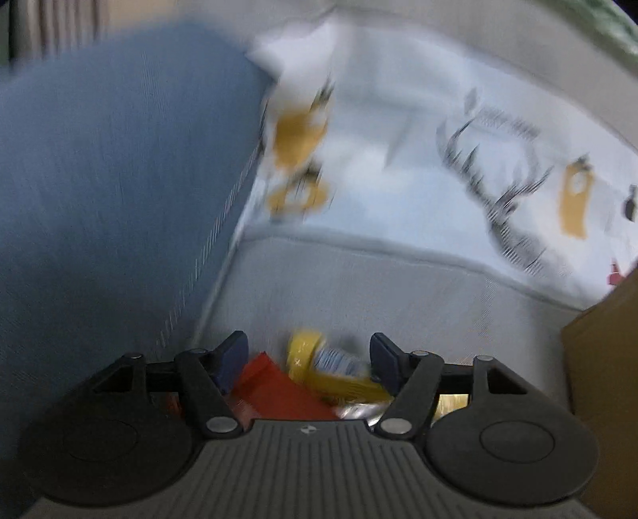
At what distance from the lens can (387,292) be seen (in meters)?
0.20

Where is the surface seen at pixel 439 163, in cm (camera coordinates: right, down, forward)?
(15.1, -12.2, 31.0)

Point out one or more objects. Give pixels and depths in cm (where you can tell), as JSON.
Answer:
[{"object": "blue cushion", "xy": [111, 179], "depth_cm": 8.7}, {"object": "red packet", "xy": [275, 391], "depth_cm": 13.3}, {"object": "yellow packet", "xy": [307, 355]}]

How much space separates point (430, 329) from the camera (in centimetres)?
19.0

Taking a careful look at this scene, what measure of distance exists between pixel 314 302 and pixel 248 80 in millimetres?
169

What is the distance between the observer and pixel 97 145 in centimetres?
8.1

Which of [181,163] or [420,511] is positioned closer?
[420,511]

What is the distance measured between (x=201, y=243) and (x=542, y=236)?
365 millimetres

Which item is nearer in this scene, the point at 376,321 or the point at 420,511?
the point at 420,511

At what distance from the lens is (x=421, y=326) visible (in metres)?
0.19

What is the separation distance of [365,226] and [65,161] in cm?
21.0

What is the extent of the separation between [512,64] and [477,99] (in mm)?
79

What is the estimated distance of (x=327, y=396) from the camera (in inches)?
5.60

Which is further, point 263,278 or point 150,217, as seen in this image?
point 263,278

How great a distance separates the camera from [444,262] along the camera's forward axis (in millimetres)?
222

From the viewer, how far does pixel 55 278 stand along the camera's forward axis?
0.06m

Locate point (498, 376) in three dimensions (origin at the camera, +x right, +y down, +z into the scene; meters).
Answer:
(0.059, 0.034, 0.075)

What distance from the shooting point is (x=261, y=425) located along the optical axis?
6.0 centimetres
